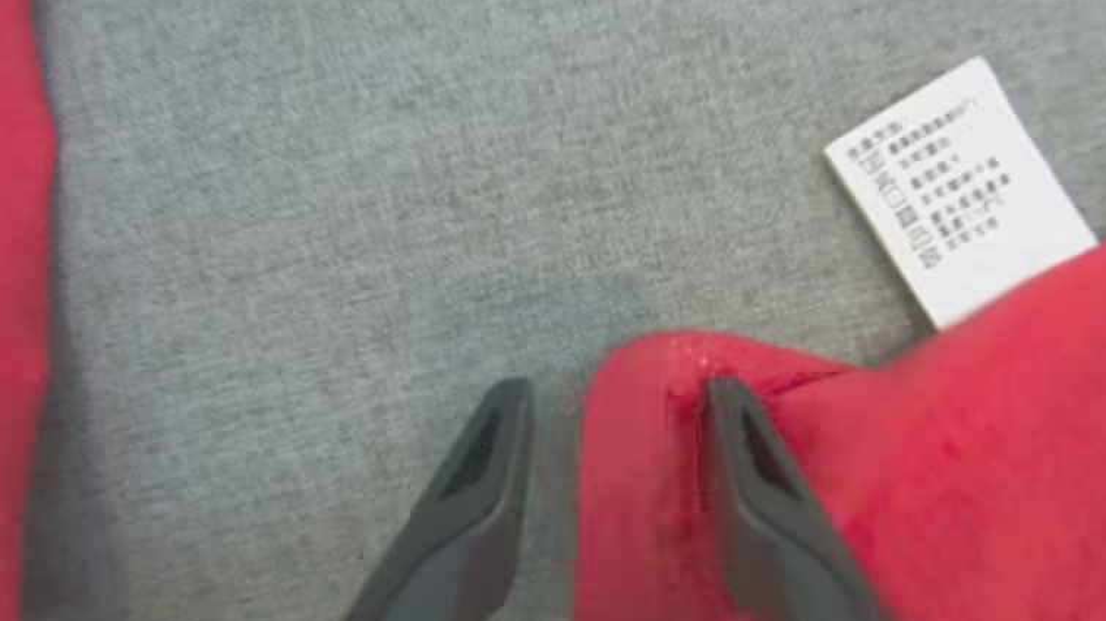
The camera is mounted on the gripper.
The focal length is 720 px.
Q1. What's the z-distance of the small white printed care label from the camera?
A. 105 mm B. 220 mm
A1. A

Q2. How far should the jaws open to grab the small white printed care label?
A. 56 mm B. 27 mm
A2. B

